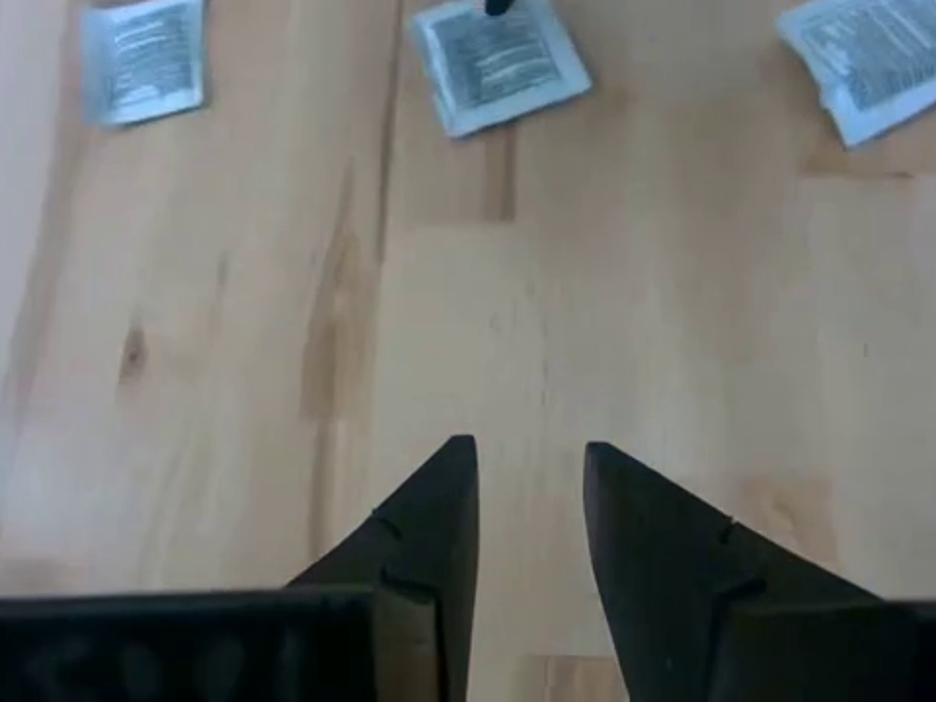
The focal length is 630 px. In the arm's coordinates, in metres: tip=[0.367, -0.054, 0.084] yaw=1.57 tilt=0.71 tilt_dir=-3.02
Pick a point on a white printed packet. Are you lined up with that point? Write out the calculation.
White printed packet: pixel (502, 61)
Spot straight below the gripper: (544, 515)
Gap right in the picture: about -0.009 m
Gap up in the picture: about 0.151 m
Picture right, in the arm's axes = (cos(yaw), sin(yaw)) = (cos(1.57), sin(1.57)) = (0.001, 1.000)
Picture up, in the arm's axes = (-sin(yaw), cos(yaw)) = (-1.000, 0.001)
Move = gap right * picture right + gap up * picture up = -0.009 * (0.001, 1.000) + 0.151 * (-1.000, 0.001) = (-0.151, -0.009) m
Goal = tip + move = (0.367, -0.054) + (-0.151, -0.009) = (0.216, -0.063) m
Distance to move = sqrt((-0.151)^2 + (-0.009)^2) = 0.151 m
Lined up (within 0.02 m)? 0.151 >= 0.02, so no
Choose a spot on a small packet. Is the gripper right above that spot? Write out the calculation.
Small packet: pixel (892, 59)
Spot straight below the gripper: (544, 515)
Gap right in the picture: about 0.115 m
Gap up in the picture: about 0.136 m
Picture right, in the arm's axes = (cos(yaw), sin(yaw)) = (cos(1.57), sin(1.57)) = (0.001, 1.000)
Picture up, in the arm's axes = (-sin(yaw), cos(yaw)) = (-1.000, 0.001)
Move = gap right * picture right + gap up * picture up = 0.115 * (0.001, 1.000) + 0.136 * (-1.000, 0.001) = (-0.136, 0.115) m
Goal = tip + move = (0.367, -0.054) + (-0.136, 0.115) = (0.231, 0.061) m
Distance to move = sqrt((-0.136)^2 + 0.115^2) = 0.178 m
Lined up (within 0.02 m)? 0.178 >= 0.02, so no
